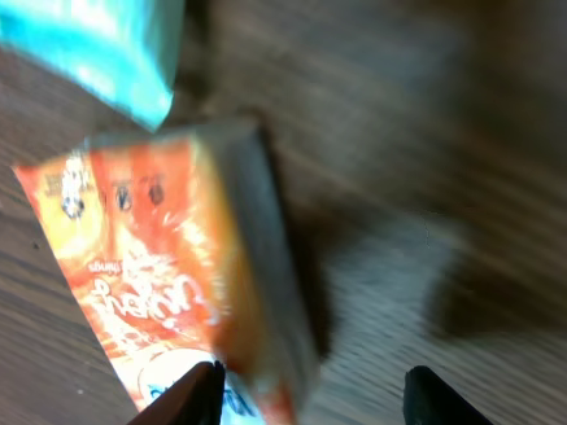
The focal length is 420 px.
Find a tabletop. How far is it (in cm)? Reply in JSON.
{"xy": [528, 154], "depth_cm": 7.9}
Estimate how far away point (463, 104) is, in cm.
7.8
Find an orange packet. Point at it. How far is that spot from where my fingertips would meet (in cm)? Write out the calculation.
Where the fingertips would meet: pixel (316, 385), depth ≈ 9.5 cm
Orange packet: pixel (152, 259), depth ≈ 8.6 cm
Ahead = object depth - fingertip depth = 8.6 - 9.5 = -0.9 cm
Right of the fingertips ≈ -3.3 cm
Down from the fingertips ≈ -2.9 cm
Total distance = sqrt(ahead^2 + right^2 + down^2) = sqrt((-0.9)^2 + (-3.3)^2 + (-2.9)^2) = 4.5 cm
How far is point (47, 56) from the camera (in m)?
0.078
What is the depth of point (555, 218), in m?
0.082
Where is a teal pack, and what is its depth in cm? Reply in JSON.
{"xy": [87, 38], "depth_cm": 7.3}
